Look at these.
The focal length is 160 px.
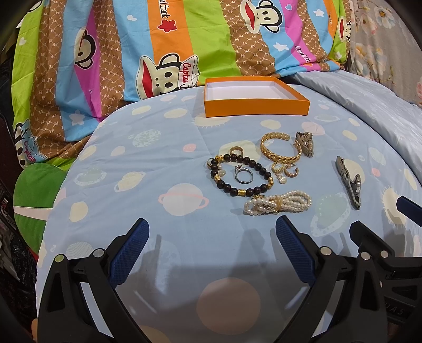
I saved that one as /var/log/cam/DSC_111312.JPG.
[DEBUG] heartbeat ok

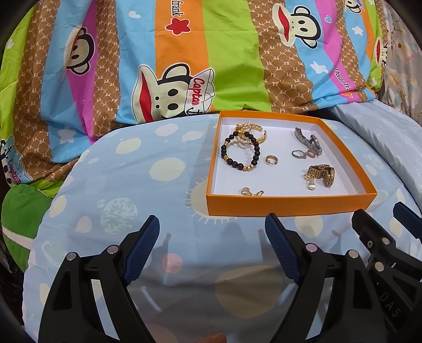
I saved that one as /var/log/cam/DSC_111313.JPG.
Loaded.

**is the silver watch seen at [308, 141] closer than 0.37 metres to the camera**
yep

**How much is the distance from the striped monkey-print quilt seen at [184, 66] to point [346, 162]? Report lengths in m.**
approx. 0.395 metres

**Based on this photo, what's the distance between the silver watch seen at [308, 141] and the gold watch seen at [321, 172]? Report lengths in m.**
approx. 0.080 metres

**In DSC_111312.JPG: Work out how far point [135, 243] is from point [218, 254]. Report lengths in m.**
approx. 0.066 metres

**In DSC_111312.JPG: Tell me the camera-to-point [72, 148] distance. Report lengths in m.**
approx. 0.386 metres

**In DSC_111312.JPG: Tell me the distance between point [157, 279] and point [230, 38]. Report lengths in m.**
approx. 0.664 metres

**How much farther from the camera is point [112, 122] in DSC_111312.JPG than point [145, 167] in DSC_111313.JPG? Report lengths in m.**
0.114 metres

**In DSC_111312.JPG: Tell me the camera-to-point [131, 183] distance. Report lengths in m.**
approx. 0.186 metres

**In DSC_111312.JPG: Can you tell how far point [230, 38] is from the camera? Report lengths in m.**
approx. 0.438 metres

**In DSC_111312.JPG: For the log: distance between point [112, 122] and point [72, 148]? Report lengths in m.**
approx. 0.225 metres

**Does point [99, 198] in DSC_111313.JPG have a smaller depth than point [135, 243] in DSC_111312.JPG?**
nope

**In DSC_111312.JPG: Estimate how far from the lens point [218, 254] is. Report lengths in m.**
approx. 0.119 metres

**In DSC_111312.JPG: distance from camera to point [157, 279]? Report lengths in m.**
approx. 0.106 metres

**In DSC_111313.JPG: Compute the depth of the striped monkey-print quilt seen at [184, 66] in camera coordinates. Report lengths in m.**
approx. 0.336 metres

